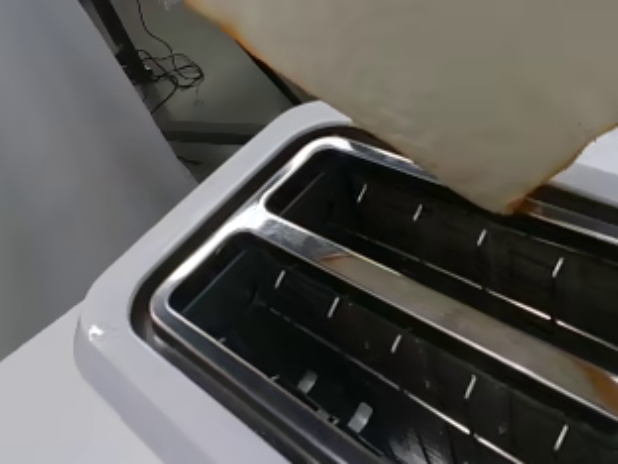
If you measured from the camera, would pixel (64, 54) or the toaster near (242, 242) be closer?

The toaster near (242, 242)

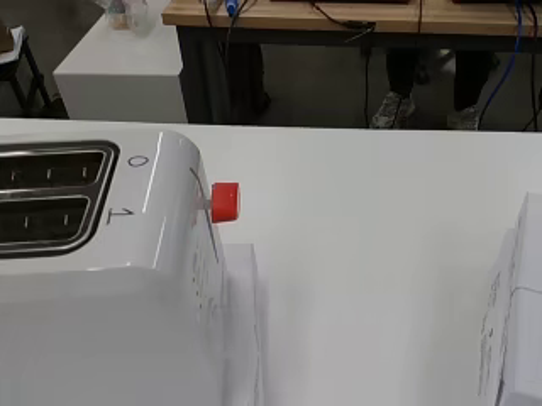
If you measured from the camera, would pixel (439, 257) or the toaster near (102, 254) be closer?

The toaster near (102, 254)

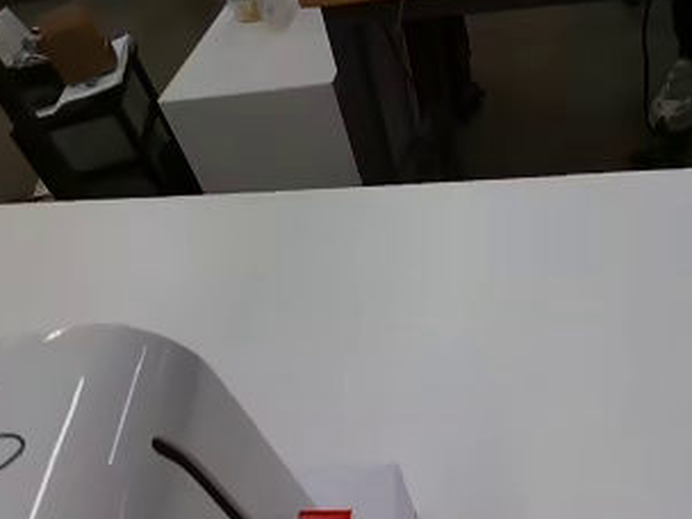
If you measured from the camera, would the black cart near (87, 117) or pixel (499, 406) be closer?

Pixel (499, 406)

